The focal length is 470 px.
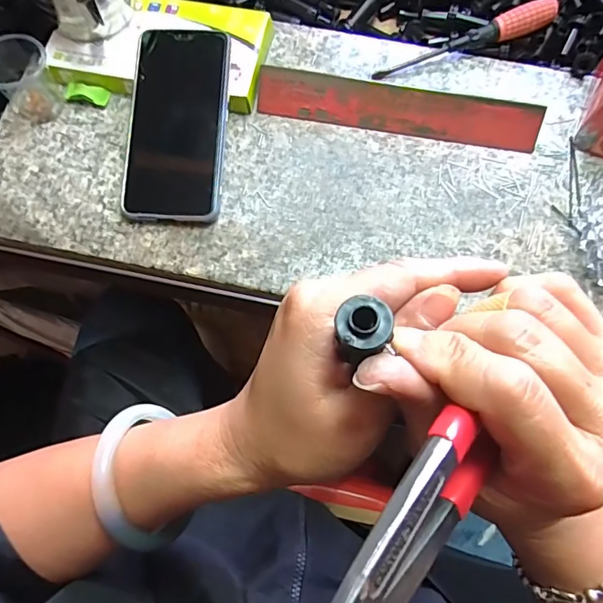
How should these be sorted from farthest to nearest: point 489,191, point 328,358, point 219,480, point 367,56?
point 367,56 → point 489,191 → point 219,480 → point 328,358

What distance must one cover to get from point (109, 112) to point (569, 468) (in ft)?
1.383

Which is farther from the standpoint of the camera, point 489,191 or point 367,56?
point 367,56

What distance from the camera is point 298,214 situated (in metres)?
0.373

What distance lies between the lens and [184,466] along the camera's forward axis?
0.198m

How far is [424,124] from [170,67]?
0.212 metres

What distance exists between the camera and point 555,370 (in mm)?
133

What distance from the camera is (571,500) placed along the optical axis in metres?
0.131

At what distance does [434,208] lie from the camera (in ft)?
1.225

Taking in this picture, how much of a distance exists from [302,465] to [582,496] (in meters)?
0.090

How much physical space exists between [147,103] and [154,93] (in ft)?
0.035

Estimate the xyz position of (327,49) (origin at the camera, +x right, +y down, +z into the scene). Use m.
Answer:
(0.023, -0.226, 0.429)

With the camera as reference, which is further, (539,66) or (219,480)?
(539,66)

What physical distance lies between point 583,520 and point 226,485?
0.481 ft

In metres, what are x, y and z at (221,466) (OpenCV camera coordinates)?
(-0.033, 0.068, 0.193)

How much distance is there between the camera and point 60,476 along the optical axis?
224mm

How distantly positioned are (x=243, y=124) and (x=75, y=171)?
0.142 metres

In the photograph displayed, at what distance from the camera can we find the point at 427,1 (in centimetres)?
45.9

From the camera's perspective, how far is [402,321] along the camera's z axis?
0.567 feet

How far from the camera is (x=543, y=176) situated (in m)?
0.381

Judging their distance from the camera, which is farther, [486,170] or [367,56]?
[367,56]

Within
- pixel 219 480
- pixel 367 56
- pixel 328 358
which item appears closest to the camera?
pixel 328 358

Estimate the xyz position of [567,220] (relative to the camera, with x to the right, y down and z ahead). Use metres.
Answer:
(0.210, -0.064, 0.368)
